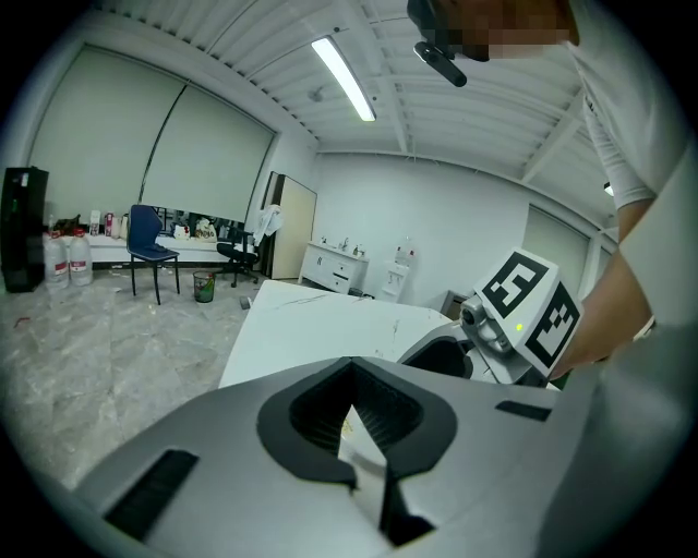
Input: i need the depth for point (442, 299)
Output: In this image, the depth of point (442, 299) is roughly 2467 millimetres.
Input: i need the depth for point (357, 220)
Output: In this image, the depth of point (357, 220) is roughly 3012 millimetres.
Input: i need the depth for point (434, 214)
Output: In this image, the depth of point (434, 214) is roughly 2451 millimetres.
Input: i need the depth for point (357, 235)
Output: In this image, the depth of point (357, 235) is roughly 3028 millimetres.
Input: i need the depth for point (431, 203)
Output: In this image, the depth of point (431, 203) is roughly 2457 millimetres.
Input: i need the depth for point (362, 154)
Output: In this image, the depth of point (362, 154) is roughly 2879 millimetres.
